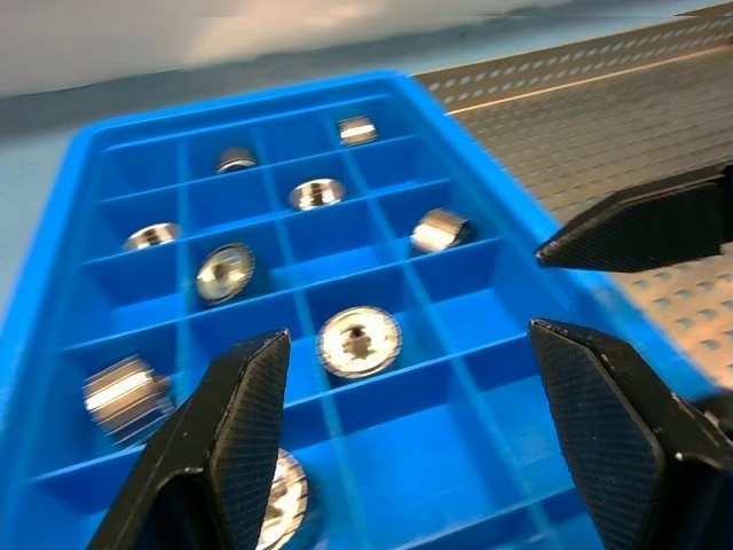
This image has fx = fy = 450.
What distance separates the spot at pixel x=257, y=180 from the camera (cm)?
~27.1 cm.
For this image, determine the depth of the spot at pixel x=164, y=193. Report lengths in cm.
~25.7 cm.
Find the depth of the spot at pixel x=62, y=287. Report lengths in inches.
~8.1 in.
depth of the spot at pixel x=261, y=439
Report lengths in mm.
~81 mm.
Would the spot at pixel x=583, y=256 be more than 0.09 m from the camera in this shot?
Yes.
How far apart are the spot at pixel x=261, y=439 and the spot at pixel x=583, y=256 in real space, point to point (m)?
~0.122 m.
